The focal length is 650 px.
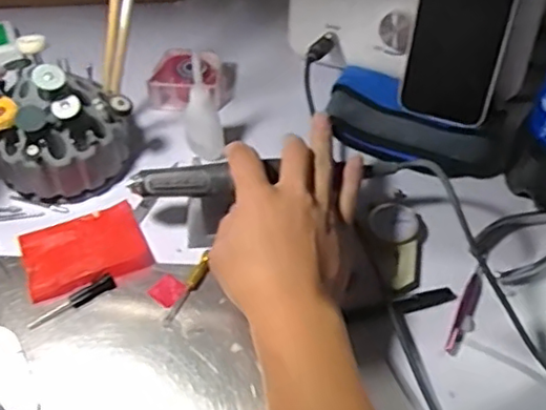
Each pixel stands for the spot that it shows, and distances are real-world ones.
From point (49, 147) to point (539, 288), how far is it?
14.68 inches

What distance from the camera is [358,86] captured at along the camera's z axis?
0.565m

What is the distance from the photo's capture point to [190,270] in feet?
1.572

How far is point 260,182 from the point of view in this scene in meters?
0.423

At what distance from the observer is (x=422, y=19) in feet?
1.728

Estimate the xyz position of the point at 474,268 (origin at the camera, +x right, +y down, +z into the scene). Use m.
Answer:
(0.150, 0.047, 0.475)

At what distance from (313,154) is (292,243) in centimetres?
9.3

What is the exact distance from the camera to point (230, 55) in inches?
24.89

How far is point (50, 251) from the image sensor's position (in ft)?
1.605

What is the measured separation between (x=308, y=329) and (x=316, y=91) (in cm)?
29.2

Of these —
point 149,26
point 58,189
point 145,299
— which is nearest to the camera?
point 145,299

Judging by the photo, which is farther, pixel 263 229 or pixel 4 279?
pixel 4 279

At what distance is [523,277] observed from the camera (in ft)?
1.526

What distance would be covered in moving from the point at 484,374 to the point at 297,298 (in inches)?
5.73

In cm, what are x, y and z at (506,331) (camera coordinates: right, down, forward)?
(16.3, 8.8, 44.2)

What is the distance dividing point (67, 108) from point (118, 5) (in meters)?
0.081

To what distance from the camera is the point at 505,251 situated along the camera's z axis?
0.486 meters

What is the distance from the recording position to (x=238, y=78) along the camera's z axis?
62.1 centimetres

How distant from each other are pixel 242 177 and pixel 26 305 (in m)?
0.177

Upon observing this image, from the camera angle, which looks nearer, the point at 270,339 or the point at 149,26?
the point at 270,339

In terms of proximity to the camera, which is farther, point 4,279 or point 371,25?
point 371,25

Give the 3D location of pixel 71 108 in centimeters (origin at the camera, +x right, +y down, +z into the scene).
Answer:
(-14.4, -6.9, 47.7)

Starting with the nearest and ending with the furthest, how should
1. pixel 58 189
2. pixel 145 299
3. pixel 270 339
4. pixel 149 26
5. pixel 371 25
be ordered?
pixel 270 339 < pixel 145 299 < pixel 58 189 < pixel 371 25 < pixel 149 26
